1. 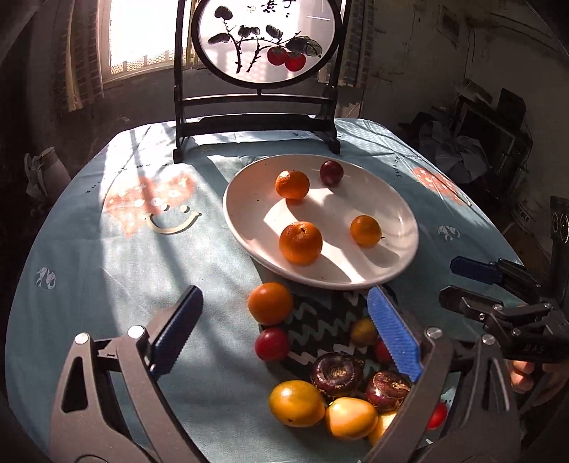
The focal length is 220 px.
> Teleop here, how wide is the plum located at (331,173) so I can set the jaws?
0.038 m
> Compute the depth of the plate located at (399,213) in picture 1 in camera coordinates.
0.292 m
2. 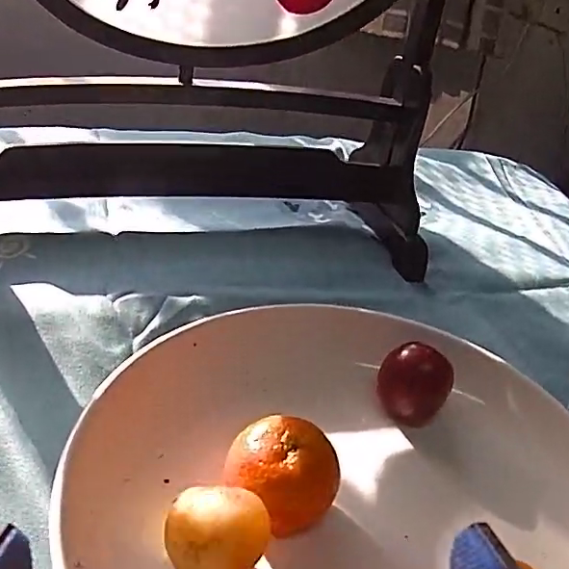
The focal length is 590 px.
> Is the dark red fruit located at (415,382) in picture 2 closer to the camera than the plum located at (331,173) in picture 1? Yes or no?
yes
